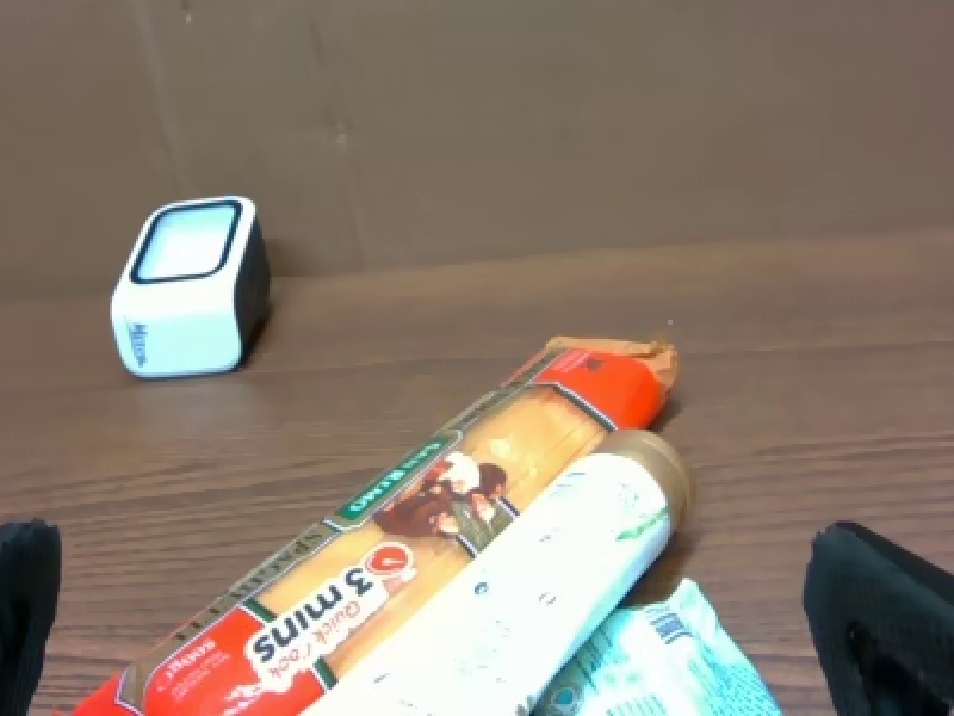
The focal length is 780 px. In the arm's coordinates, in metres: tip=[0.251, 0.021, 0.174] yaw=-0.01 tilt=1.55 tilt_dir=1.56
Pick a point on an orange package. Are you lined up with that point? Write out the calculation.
Orange package: pixel (268, 647)
Where the gripper would land if it went straight down: below the picture
Offset right in the picture: about -0.077 m
Offset up in the picture: about 0.114 m
Picture right, in the arm's axes = (cos(yaw), sin(yaw)) = (cos(-0.01), sin(-0.01)) = (1.000, -0.010)
Picture up, in the arm's axes = (-sin(yaw), cos(yaw)) = (0.010, 1.000)
Move = offset right * picture right + offset up * picture up = -0.077 * (1.000, -0.010) + 0.114 * (0.010, 1.000) = (-0.076, 0.115) m
New position = tip + move = (0.251, 0.021) + (-0.076, 0.115) = (0.175, 0.136) m
Length of the move = sqrt((-0.076)^2 + 0.115^2) = 0.138 m
Lined up (within 0.02 m)? 0.138 >= 0.02, so no
